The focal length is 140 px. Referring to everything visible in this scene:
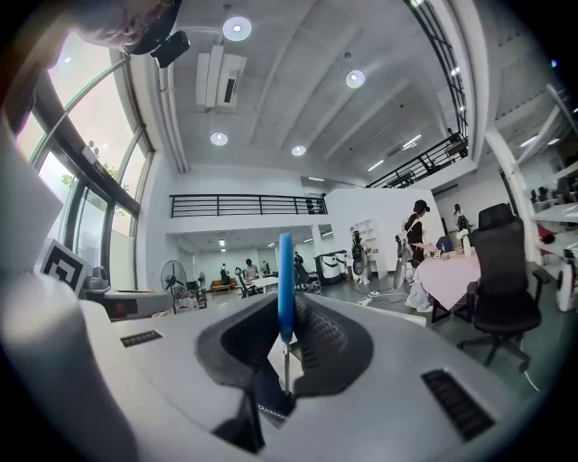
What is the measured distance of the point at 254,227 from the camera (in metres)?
4.13

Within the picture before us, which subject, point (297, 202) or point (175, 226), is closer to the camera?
point (175, 226)

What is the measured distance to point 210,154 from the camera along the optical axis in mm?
4191

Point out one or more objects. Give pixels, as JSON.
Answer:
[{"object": "blue handle", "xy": [284, 281]}]

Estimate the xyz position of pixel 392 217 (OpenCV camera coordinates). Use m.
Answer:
(2.847, -0.289, 3.234)

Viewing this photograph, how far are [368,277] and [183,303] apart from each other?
5045 mm

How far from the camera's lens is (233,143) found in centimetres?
449.9

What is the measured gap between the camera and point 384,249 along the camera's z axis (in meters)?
3.47

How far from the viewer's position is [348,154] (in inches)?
229.90

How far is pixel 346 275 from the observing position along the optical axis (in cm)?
418.0

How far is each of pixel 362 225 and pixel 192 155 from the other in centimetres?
628.1

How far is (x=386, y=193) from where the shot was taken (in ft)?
10.90

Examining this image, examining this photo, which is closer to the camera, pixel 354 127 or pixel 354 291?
pixel 354 291

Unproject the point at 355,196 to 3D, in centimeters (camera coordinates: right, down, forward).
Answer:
(218.6, -106.9, 419.6)

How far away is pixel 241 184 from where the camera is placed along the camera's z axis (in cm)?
450.1

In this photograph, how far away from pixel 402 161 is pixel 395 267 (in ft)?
18.64

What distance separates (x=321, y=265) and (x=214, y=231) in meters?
3.39

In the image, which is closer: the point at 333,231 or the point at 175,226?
the point at 175,226
